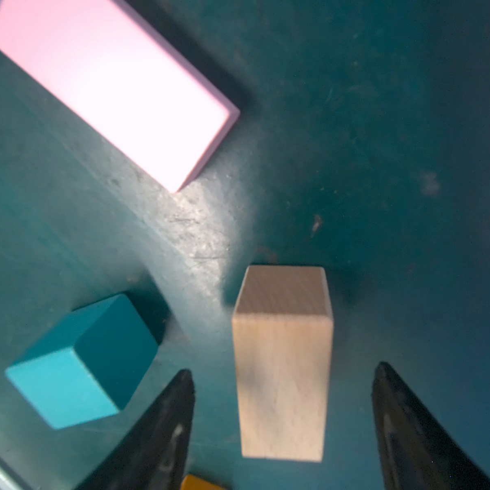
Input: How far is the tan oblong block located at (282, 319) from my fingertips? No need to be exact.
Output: approximately 3 cm
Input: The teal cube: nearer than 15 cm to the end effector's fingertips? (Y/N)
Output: Y
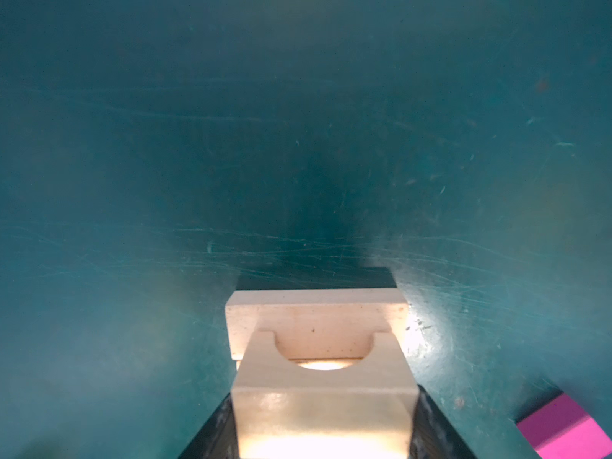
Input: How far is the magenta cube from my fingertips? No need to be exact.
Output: approximately 13 cm
